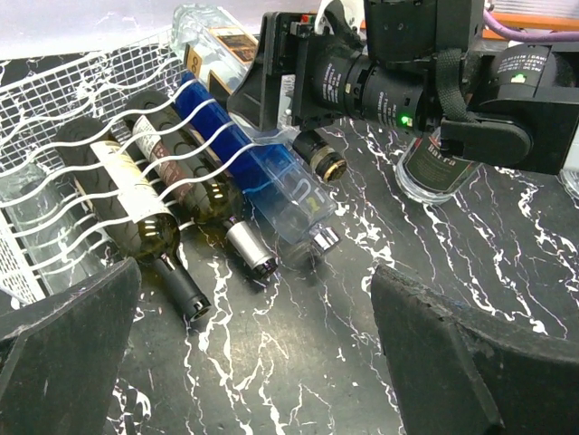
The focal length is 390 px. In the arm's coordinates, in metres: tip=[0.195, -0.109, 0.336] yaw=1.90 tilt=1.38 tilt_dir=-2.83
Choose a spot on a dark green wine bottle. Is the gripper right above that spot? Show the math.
Dark green wine bottle: pixel (147, 237)
Where the gripper would land: (228, 379)
Error right in the image ≈ -0.098 m
Error up in the image ≈ 0.138 m
Image right, in the arm's axes = (cos(yaw), sin(yaw)) = (cos(1.90), sin(1.90)) = (-0.323, 0.946)
Image up, in the arm's axes = (-sin(yaw), cos(yaw)) = (-0.946, -0.323)
Move = error right · image right + error up · image up = -0.098 · (-0.323, 0.946) + 0.138 · (-0.946, -0.323) = (-0.099, -0.137) m
New position = tip + move = (0.195, -0.109) + (-0.099, -0.137) = (0.096, -0.246) m
Length of the move = √((-0.099)² + (-0.137)²) = 0.169 m
Lined up (within 0.02 m)? 0.169 ≥ 0.02, so no
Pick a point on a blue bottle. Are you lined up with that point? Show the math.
Blue bottle: pixel (283, 190)
Where the gripper would land: (228, 379)
Error right in the image ≈ 0.056 m
Error up in the image ≈ 0.204 m
Image right, in the arm's axes = (cos(yaw), sin(yaw)) = (cos(1.90), sin(1.90)) = (-0.323, 0.946)
Image up, in the arm's axes = (-sin(yaw), cos(yaw)) = (-0.946, -0.323)
Move = error right · image right + error up · image up = 0.056 · (-0.323, 0.946) + 0.204 · (-0.946, -0.323) = (-0.211, -0.013) m
New position = tip + move = (0.195, -0.109) + (-0.211, -0.013) = (-0.016, -0.122) m
Length of the move = √((-0.211)² + (-0.013)²) = 0.211 m
Lined up (within 0.02 m)? 0.211 ≥ 0.02, so no
